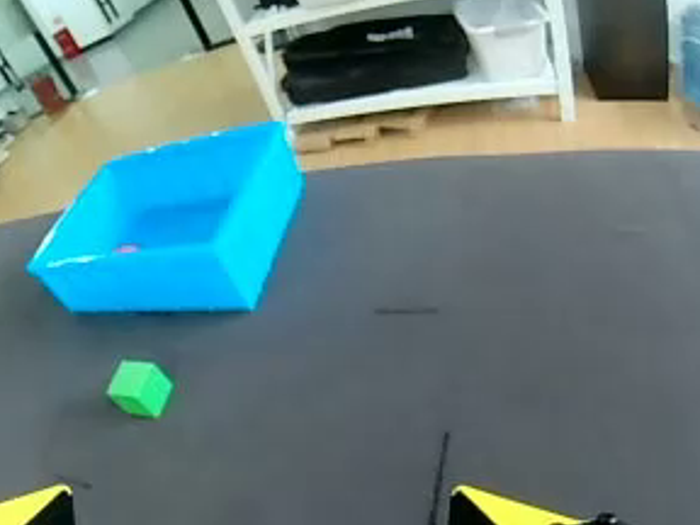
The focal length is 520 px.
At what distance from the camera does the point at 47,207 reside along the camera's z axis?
2431 mm

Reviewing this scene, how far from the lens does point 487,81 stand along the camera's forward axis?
1721 millimetres

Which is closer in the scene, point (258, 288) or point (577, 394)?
point (577, 394)

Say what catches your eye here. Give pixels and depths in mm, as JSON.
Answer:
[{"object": "green cube", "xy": [137, 390], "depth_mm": 328}, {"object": "box", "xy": [181, 261], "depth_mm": 360}]

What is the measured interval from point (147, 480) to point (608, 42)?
6.261 ft

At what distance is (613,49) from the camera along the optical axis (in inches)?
62.09

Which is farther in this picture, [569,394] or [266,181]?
[266,181]

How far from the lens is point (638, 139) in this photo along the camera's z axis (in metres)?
1.515

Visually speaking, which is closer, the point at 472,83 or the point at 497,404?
the point at 497,404

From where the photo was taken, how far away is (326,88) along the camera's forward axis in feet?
6.198

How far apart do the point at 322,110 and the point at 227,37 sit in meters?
1.996

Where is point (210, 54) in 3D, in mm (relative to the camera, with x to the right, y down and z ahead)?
(-963, -1536, 3441)

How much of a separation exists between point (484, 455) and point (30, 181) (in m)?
3.431

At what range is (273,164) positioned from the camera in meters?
0.426

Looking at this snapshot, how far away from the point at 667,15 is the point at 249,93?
6.638 feet

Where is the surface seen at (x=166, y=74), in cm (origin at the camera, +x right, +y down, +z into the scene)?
(-128.5, -140.8, 341.6)

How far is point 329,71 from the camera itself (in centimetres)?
186.1

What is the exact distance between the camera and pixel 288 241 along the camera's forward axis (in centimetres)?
44.3
